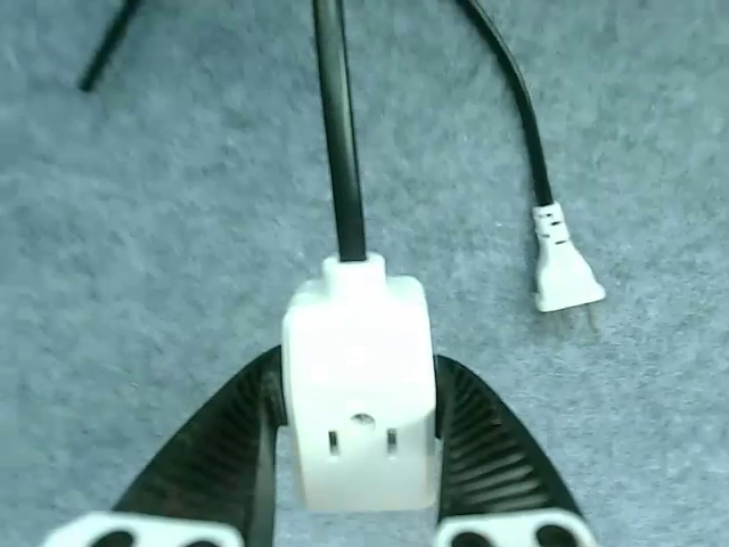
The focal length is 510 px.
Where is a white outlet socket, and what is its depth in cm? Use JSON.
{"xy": [359, 386], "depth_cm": 11.0}
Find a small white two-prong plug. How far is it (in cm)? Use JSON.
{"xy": [564, 267], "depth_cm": 19.4}
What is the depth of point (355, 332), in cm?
11.0
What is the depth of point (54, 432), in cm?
22.9
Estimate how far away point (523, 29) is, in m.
0.164
